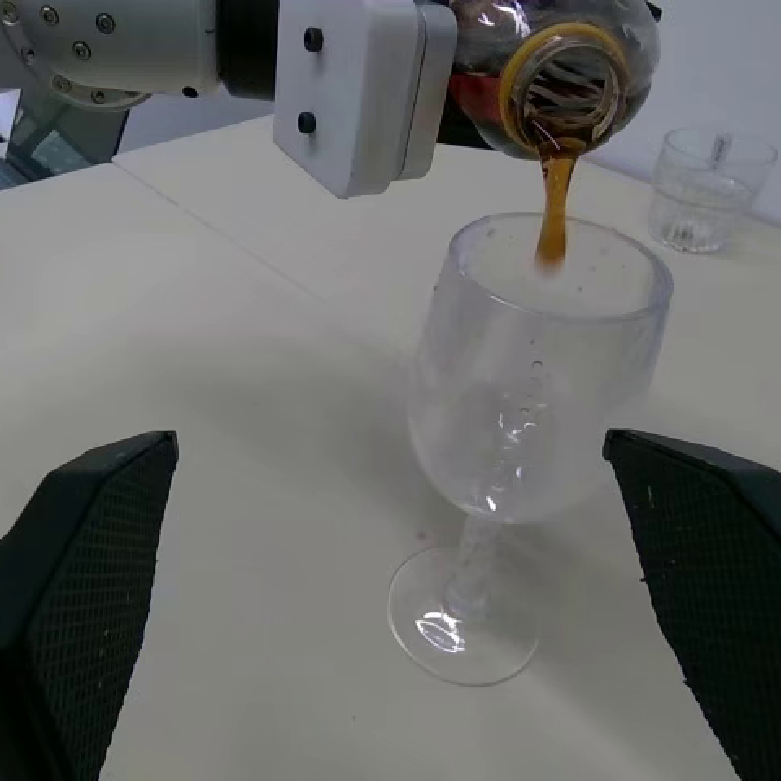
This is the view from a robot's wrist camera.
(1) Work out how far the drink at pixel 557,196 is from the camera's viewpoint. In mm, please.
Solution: roughly 175 millimeters
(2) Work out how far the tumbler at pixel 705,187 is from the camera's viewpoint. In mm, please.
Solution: roughly 521 millimeters
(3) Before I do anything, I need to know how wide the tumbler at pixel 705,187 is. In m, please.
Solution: roughly 0.08 meters
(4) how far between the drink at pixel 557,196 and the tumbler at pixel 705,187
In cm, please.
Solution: roughly 44 centimeters
